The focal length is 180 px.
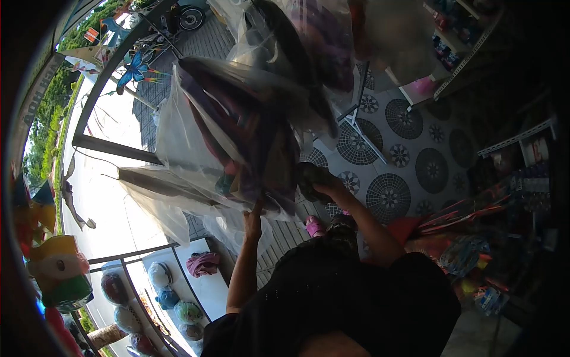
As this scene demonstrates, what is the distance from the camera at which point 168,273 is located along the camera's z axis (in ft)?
3.427

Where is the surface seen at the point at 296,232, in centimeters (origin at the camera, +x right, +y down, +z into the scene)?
(6.4, 39.5, 135.8)

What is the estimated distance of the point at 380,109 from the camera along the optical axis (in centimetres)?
129.2

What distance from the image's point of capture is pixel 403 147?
123.8 centimetres

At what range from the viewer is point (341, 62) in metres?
0.353

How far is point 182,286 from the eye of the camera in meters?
1.066

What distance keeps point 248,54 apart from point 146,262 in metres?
1.775

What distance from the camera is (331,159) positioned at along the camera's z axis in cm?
130.6

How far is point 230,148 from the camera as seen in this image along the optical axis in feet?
1.146

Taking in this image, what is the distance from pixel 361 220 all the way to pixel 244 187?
0.295 metres

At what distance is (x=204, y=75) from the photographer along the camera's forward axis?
0.246m

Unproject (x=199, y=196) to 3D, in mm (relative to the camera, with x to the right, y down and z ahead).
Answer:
(-202, 35, 381)

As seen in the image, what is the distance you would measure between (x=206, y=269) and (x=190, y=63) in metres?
1.659

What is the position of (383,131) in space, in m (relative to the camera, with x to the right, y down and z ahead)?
(0.770, -0.400, 1.276)

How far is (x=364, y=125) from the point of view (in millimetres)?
1296

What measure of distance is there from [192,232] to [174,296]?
802mm

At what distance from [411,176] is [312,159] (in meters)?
0.821
